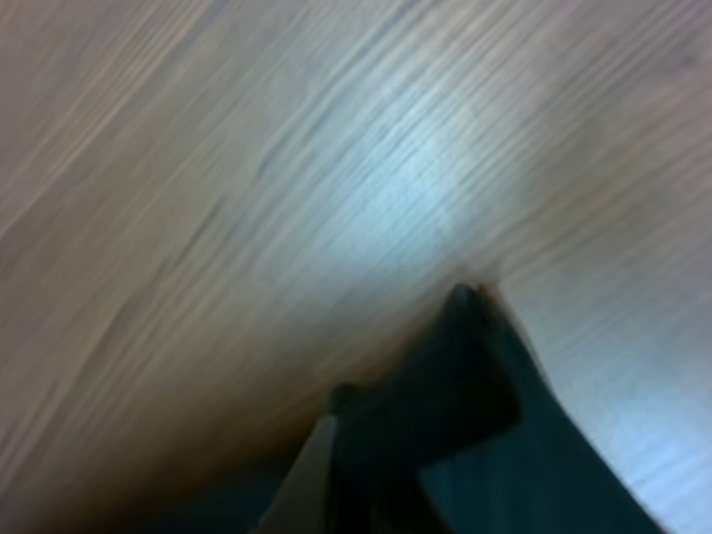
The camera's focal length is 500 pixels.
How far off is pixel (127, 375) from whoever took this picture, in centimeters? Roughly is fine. 36 centimeters
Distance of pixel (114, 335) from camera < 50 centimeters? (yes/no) Yes
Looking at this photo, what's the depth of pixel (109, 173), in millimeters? 332 millimeters
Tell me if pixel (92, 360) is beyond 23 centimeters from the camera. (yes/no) Yes
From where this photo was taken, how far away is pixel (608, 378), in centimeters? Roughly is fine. 28 centimeters
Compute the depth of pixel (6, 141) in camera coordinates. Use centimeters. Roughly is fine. 35 centimeters
